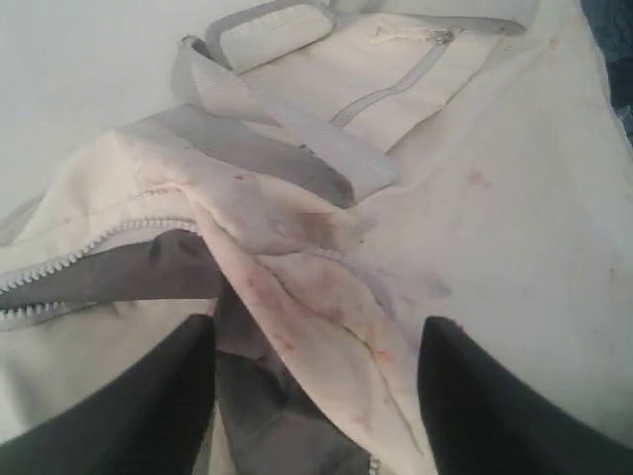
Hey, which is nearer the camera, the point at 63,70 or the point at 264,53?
The point at 63,70
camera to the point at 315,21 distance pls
37.6 cm
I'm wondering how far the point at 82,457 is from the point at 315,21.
36.3 cm
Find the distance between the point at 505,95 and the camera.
39.7 cm
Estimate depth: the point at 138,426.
7.3 cm
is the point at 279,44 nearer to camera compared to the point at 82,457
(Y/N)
N
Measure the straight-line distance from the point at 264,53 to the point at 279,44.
1.6 cm
